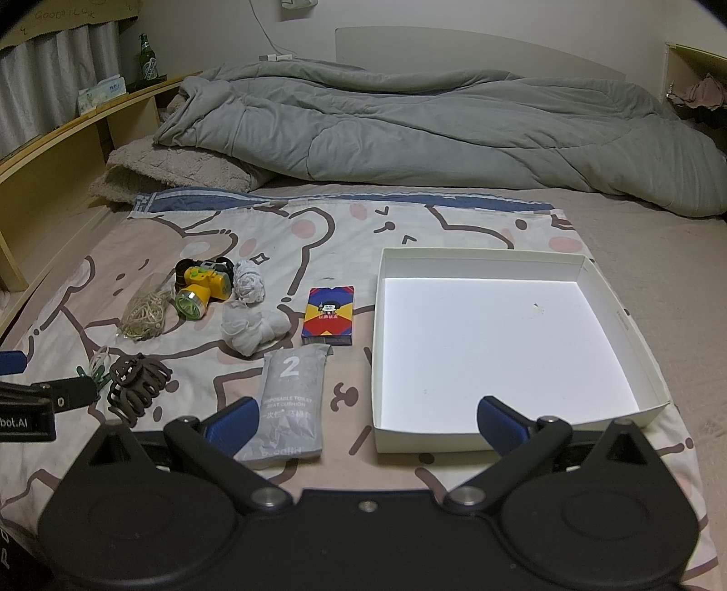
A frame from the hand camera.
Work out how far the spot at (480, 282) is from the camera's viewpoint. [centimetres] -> 46.9 centimetres
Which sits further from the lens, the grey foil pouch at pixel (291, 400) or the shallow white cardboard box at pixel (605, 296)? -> The shallow white cardboard box
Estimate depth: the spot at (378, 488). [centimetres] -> 27.9 centimetres
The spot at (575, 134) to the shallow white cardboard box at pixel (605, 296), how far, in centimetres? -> 56.7 centimetres
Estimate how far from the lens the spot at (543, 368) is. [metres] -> 0.356 metres
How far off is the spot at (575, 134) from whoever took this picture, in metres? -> 0.673 metres
